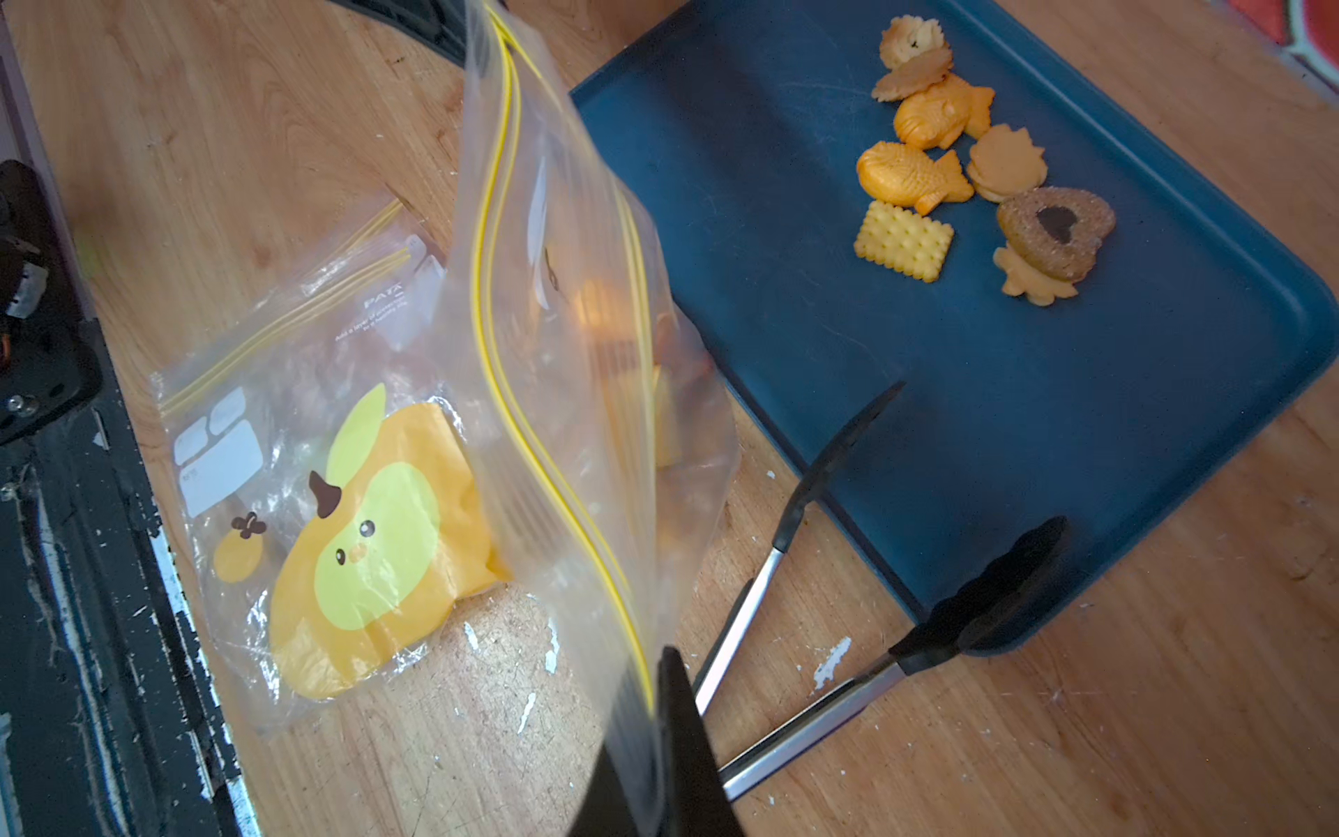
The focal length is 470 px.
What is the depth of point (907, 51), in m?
0.29
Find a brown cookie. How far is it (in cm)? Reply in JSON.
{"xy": [1057, 222], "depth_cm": 24.3}
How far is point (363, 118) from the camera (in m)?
0.33
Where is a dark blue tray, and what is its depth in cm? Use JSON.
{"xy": [1076, 408], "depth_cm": 24.7}
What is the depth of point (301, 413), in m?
0.26
